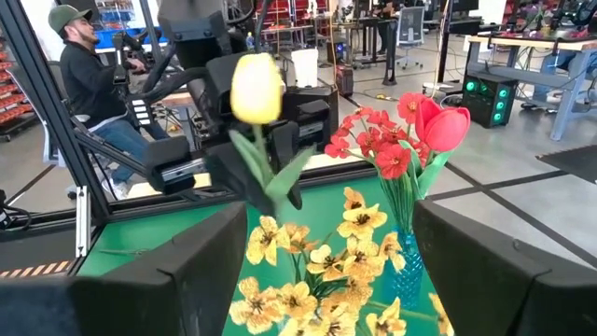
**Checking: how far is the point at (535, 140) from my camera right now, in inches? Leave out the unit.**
113.1

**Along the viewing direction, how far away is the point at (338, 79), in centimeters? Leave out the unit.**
475.5

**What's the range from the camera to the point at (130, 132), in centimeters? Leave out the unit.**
209.3

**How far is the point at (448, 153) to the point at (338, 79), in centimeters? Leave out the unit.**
466.6

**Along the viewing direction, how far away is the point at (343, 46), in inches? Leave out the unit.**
207.0

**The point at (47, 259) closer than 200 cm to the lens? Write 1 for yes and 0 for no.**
1

